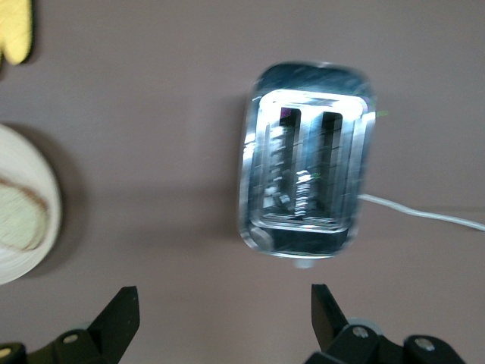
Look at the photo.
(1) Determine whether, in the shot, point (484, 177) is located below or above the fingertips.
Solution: above
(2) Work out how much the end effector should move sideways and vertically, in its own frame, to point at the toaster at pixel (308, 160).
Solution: right by 0.093 meters / up by 0.064 meters
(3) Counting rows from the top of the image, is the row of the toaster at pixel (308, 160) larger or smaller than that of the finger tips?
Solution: smaller
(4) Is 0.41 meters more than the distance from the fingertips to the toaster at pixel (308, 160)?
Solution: yes
